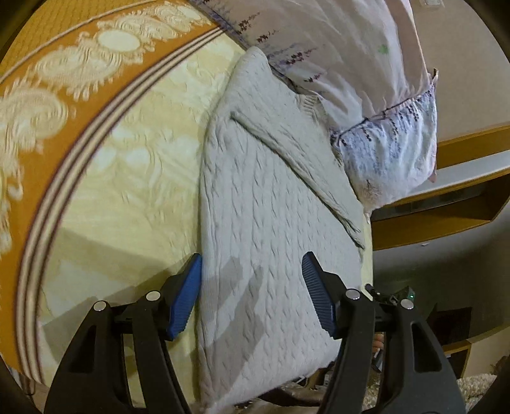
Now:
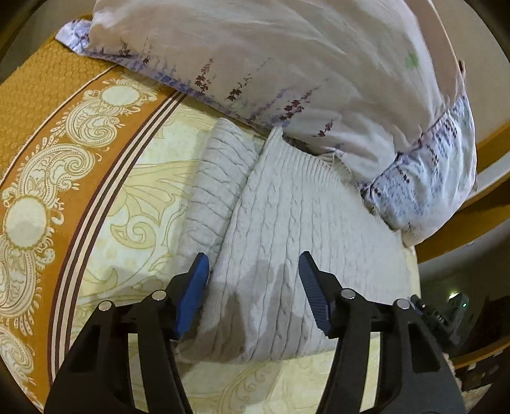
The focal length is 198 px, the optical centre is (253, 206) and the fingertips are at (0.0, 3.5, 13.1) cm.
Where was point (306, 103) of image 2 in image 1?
[306, 57]
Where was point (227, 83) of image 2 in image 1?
[261, 30]
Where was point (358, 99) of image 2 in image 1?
[341, 64]
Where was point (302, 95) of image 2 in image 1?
[305, 50]
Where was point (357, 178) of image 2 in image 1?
[330, 122]
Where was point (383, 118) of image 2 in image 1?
[356, 84]
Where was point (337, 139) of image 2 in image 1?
[320, 87]
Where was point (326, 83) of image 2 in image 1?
[323, 47]
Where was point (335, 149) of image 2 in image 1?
[318, 94]
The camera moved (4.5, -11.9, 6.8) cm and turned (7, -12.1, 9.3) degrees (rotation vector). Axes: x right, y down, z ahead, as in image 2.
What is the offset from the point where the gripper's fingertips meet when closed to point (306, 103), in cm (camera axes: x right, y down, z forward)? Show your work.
Match in image 1: (306, 57)
Lens distortion: too large to triangulate
Estimated depth ≈ 19.1 cm
Right of the camera ≈ 5.9 cm
Down from the camera ≈ -11.3 cm
From the fingertips = (right, down, depth) - fingertips = (5.9, -11.3, 19.1) - (0.0, 3.5, 13.1) = (5.9, -14.8, 6.0) cm
Between the fingers? no
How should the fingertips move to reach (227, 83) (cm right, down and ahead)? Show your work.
Match in image 1: (261, 30)
Lens distortion: too large to triangulate
Estimated depth ≈ 17.1 cm
Right of the camera ≈ -2.6 cm
Down from the camera ≈ -12.4 cm
From the fingertips = (right, down, depth) - fingertips = (-2.6, -12.4, 17.1) - (0.0, 3.5, 13.1) = (-2.6, -15.9, 4.0) cm
Between the fingers? no
